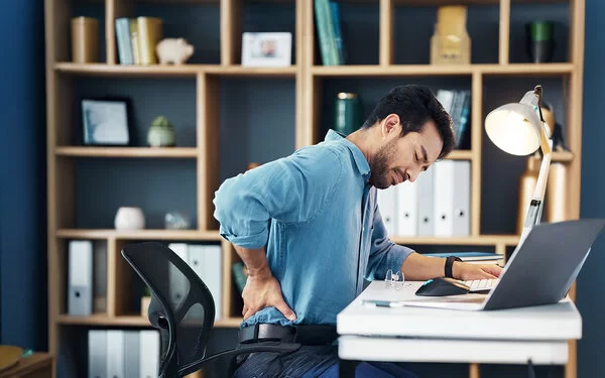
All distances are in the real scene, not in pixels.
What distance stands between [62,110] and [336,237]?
87.7 inches

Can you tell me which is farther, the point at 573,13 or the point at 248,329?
the point at 573,13

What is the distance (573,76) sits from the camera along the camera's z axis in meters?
3.43

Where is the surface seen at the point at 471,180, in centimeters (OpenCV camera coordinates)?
(72, -3, 352)

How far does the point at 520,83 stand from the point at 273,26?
116cm

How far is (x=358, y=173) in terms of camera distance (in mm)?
2045

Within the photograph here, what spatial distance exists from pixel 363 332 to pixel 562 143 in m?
2.37

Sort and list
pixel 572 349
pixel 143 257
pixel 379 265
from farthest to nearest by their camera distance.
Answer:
pixel 572 349 > pixel 379 265 > pixel 143 257

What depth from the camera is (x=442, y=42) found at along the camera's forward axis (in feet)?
11.7

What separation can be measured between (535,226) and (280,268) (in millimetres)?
727

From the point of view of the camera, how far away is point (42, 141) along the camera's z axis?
152 inches

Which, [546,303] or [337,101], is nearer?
[546,303]

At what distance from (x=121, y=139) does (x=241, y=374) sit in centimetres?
214

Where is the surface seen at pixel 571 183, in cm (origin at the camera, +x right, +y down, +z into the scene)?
(112, -2, 346)

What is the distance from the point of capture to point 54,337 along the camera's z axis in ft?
12.2

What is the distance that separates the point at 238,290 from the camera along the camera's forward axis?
12.1 ft

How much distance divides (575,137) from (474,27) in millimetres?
724

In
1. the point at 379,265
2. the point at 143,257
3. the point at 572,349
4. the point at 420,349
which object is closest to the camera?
the point at 420,349

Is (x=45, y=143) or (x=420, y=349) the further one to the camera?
(x=45, y=143)

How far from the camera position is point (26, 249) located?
148 inches

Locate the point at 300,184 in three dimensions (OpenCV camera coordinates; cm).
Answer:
(0, -1, 183)

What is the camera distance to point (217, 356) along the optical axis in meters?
1.84

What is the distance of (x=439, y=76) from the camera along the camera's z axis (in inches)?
148
